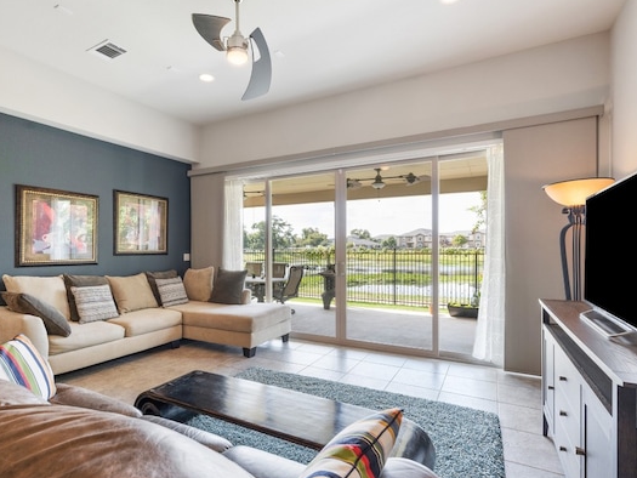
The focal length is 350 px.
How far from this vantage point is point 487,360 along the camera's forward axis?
3725mm

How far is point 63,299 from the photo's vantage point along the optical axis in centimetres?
358

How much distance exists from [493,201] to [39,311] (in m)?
4.44

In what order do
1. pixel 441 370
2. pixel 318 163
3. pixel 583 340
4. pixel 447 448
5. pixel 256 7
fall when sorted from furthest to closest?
pixel 318 163 > pixel 441 370 > pixel 256 7 > pixel 447 448 > pixel 583 340

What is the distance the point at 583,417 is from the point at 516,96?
309cm

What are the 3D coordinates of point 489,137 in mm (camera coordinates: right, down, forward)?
(1735, -1034, 3709)

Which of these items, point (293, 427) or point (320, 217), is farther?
point (320, 217)

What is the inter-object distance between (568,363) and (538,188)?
2.22 meters

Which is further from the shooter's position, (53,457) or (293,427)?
(293,427)

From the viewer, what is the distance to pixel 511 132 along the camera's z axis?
11.7 ft

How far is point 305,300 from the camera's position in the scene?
504 cm

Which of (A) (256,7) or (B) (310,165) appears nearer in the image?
(A) (256,7)

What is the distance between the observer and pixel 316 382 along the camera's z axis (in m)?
3.15

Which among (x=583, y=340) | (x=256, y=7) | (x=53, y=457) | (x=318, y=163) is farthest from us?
(x=318, y=163)

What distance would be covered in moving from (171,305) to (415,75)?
412cm

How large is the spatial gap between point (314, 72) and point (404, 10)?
47.3 inches

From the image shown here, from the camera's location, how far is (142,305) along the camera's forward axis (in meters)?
4.29

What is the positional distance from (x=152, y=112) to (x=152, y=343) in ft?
10.2

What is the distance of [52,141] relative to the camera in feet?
12.5

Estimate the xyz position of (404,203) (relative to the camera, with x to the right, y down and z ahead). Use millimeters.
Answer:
(1022, -428, 4283)

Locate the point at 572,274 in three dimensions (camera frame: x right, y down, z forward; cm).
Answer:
(230, 33, 333)

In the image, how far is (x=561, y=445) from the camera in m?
1.88

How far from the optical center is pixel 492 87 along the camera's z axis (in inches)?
144
